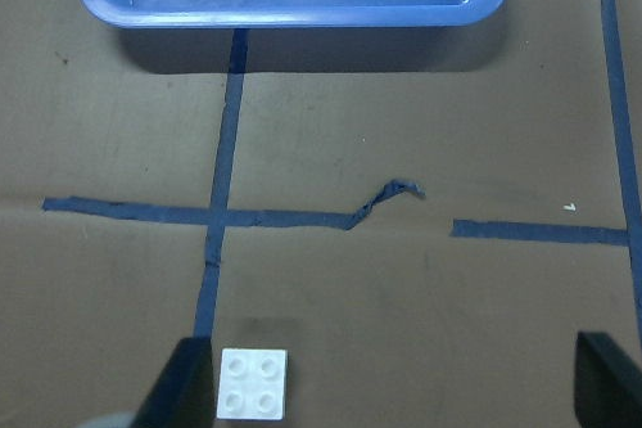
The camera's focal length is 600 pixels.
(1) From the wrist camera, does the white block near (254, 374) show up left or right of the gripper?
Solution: Left
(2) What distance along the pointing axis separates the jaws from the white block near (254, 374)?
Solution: Around 13 cm
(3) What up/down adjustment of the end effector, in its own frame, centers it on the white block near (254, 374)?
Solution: 8 cm down
